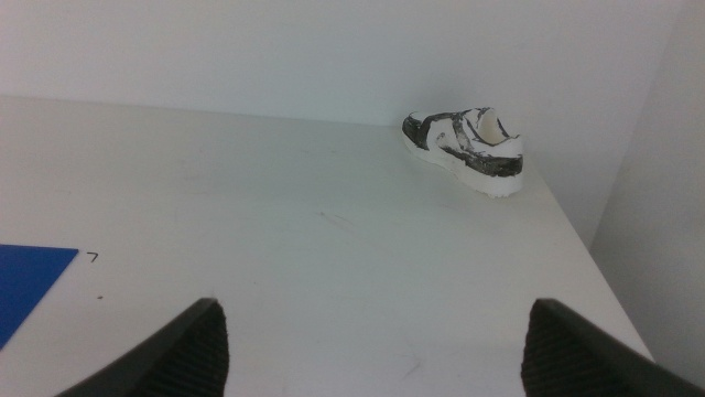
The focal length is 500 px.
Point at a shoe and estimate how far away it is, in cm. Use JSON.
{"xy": [465, 148], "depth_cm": 51.5}
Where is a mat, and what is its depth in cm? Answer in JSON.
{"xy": [26, 280], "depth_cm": 35.1}
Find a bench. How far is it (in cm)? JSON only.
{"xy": [329, 243], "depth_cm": 42.0}
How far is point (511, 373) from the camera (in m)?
0.316
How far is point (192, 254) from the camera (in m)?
0.392
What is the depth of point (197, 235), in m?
0.414
